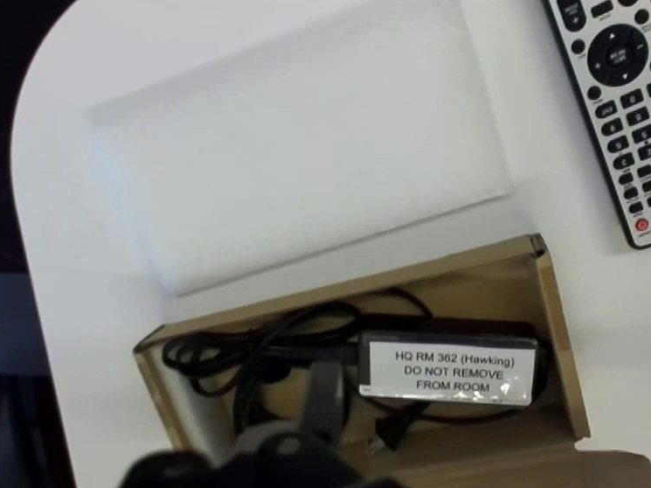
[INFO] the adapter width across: 50 mm.
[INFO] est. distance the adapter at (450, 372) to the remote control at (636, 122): 172 mm.
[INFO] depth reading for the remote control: 340 mm.
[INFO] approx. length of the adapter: 108 mm.
